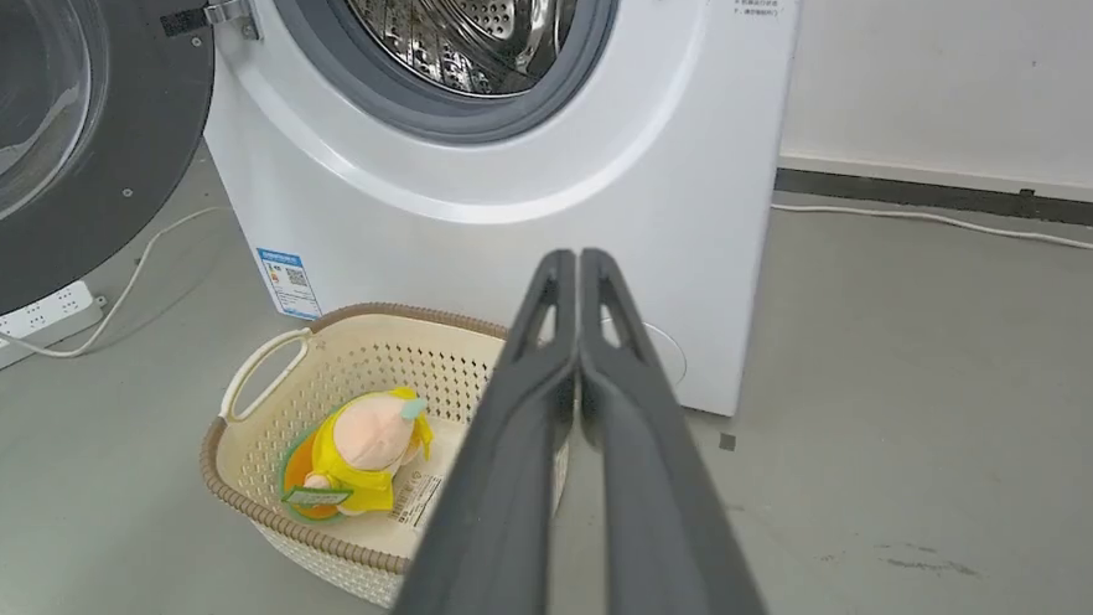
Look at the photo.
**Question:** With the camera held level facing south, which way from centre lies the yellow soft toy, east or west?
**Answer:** East.

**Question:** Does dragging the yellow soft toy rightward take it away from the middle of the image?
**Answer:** No.

